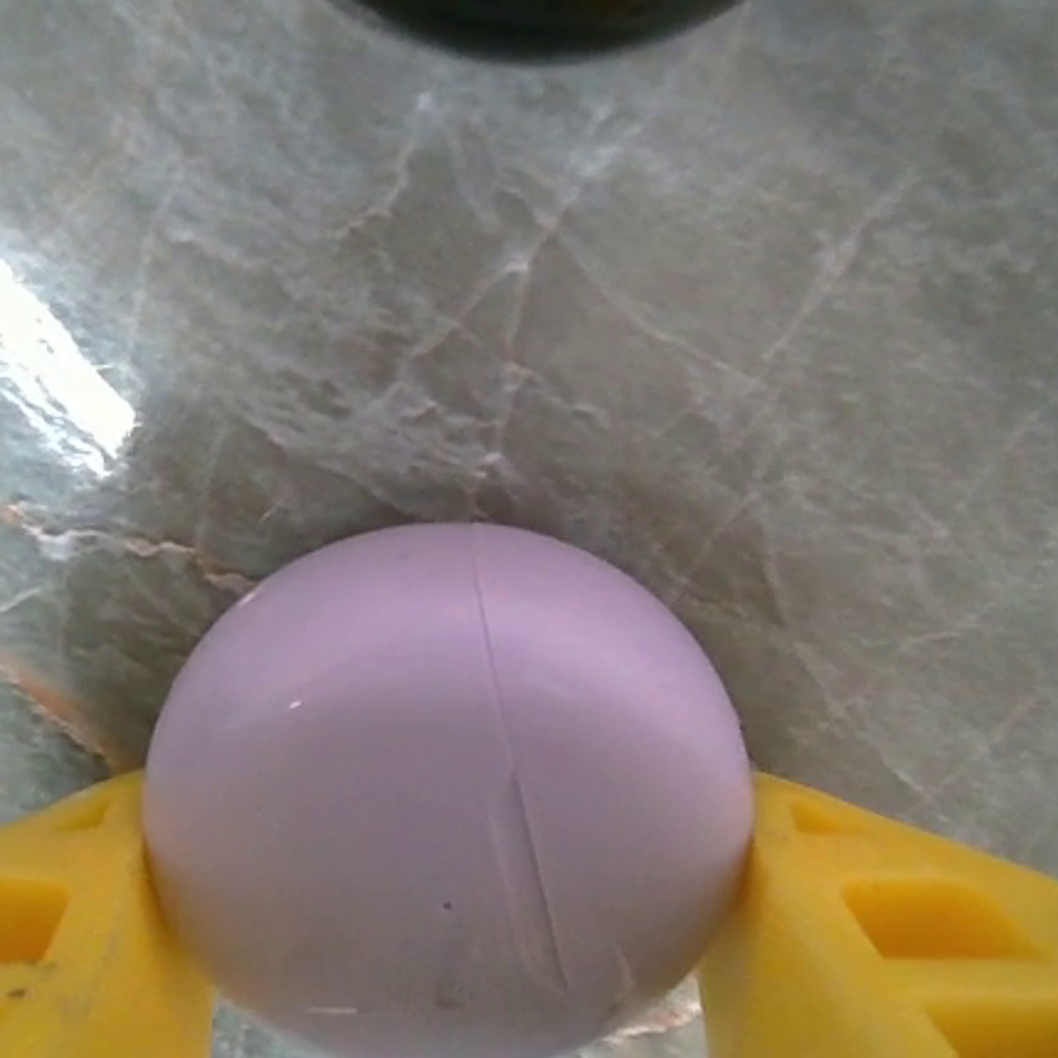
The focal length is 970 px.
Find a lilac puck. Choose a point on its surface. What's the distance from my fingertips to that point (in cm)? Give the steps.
Where the fingertips would meet: pixel (462, 820), depth ≈ 9.3 cm
Lilac puck: pixel (445, 797), depth ≈ 7.2 cm
Ahead = object depth − fingertip depth = 7.2 − 9.3 = -2.1 cm
Right of the fingertips ≈ -0.1 cm
Down from the fingertips ≈ -1.0 cm
Straight-line distance = √(ahead² + right² + down²) = √((-2.1)² + (-0.1)² + (-1.0)²) = 2.3 cm
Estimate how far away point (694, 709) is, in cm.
7.5
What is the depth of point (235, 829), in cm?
7.3
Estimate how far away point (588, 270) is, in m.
0.08
